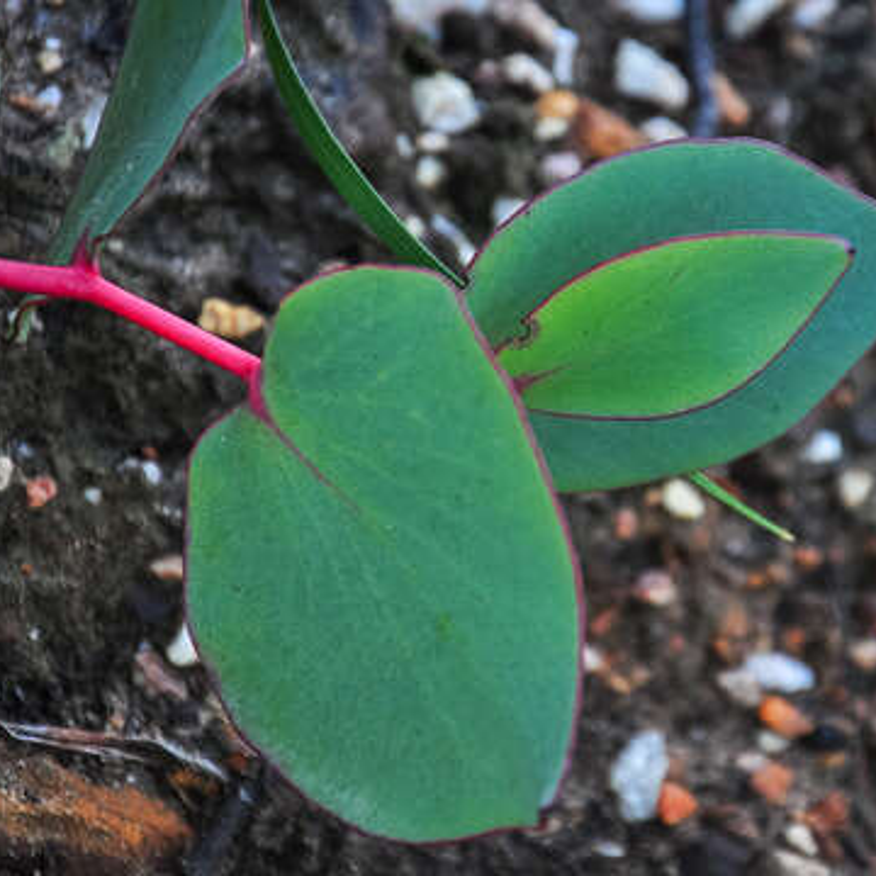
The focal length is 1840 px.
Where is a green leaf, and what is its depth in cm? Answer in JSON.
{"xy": [388, 565], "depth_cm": 15.7}
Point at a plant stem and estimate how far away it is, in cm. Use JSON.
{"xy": [125, 307], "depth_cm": 16.8}
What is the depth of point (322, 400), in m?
0.160
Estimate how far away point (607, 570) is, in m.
0.247
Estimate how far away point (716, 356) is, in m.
0.167
